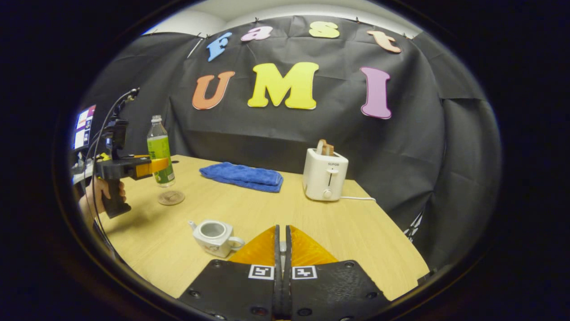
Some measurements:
For the log: distance between the point at x=380, y=174 and the toaster seen at x=324, y=174?
(a) 8.1 inches
(b) 15.2 inches
Answer: b
Range to the blue cloth seen at x=242, y=175?
(a) 38.6 inches
(b) 115.6 inches
(c) 66.8 inches
(d) 22.3 inches
Answer: d
The toaster seen at x=324, y=174 closer than the point at x=307, y=90?
(a) Yes
(b) No
Answer: a
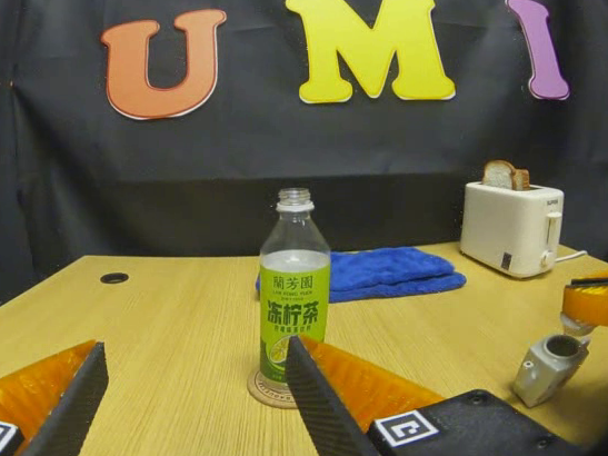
For the log: distance between the coaster seen at x=269, y=392 and the blue towel seen at x=387, y=271?
(a) 7.6 inches
(b) 13.5 inches
Answer: b
Range to the bottle seen at x=293, y=289?
(a) 41.9 inches
(b) 11.6 inches
(c) 22.0 inches
(d) 79.8 inches
Answer: b
The coaster seen at x=269, y=392 closer than the blue towel seen at x=387, y=271?
(a) Yes
(b) No
Answer: a
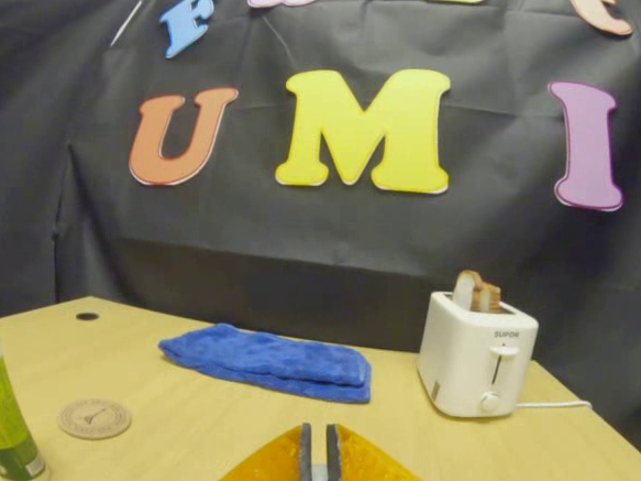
For the log: distance between the point at x=614, y=201 and the coaster seen at x=94, y=418?
(a) 21.9 inches
(b) 102.0 inches
(c) 61.1 inches
(d) 36.6 inches
Answer: d
Range to the coaster seen at x=94, y=418?
(a) 43.5 inches
(b) 12.0 inches
(c) 28.3 inches
(d) 18.4 inches
Answer: b
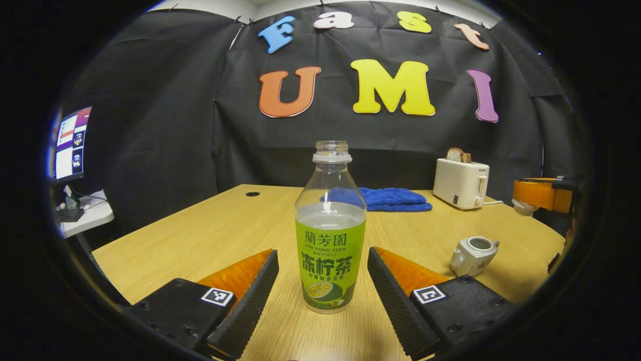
For the log: distance between the bottle seen at x=330, y=228 and the point at x=372, y=103?
(a) 28.4 inches
(b) 58.9 inches
Answer: a
Range to the point at x=372, y=103?
(a) 16.2 inches
(b) 26.7 inches
Answer: b
